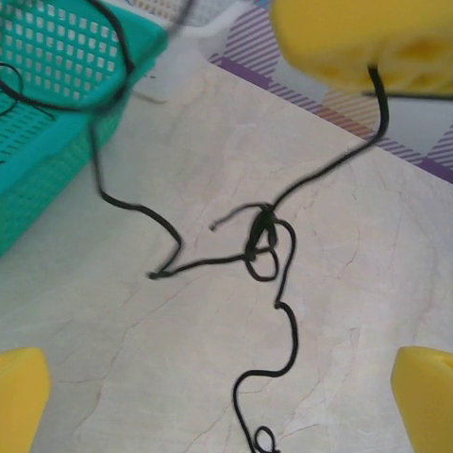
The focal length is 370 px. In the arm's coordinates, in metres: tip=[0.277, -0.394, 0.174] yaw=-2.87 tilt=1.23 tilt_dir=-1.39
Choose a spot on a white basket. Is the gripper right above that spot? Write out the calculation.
White basket: pixel (183, 57)
Where the gripper would land: below the picture
Error right in the picture ~ -0.019 m
Error up in the picture ~ 0.348 m
Picture right, in the arm's axes = (cos(yaw), sin(yaw)) = (cos(-2.87), sin(-2.87)) = (-0.963, -0.268)
Picture up, in the arm's axes = (-sin(yaw), cos(yaw)) = (0.268, -0.963)
Move = error right * picture right + error up * picture up = -0.019 * (-0.963, -0.268) + 0.348 * (0.268, -0.963) = (0.112, -0.330) m
Goal = tip + move = (0.277, -0.394) + (0.112, -0.330) = (0.389, -0.724) m
Length of the move = sqrt(0.112**2 + (-0.330)**2) = 0.348 m
Lined up (within 0.02 m)? 0.348 >= 0.02, so no
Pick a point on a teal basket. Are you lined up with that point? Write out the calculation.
Teal basket: pixel (59, 42)
Where the gripper would land: below the picture
Error right in the picture ~ -0.136 m
Error up in the picture ~ 0.328 m
Picture right, in the arm's axes = (cos(yaw), sin(yaw)) = (cos(-2.87), sin(-2.87)) = (-0.963, -0.268)
Picture up, in the arm's axes = (-sin(yaw), cos(yaw)) = (0.268, -0.963)
Move = error right * picture right + error up * picture up = -0.136 * (-0.963, -0.268) + 0.328 * (0.268, -0.963) = (0.219, -0.279) m
Goal = tip + move = (0.277, -0.394) + (0.219, -0.279) = (0.496, -0.673) m
Length of the move = sqrt(0.219**2 + (-0.279)**2) = 0.355 m
Lined up (within 0.02 m)? 0.355 >= 0.02, so no
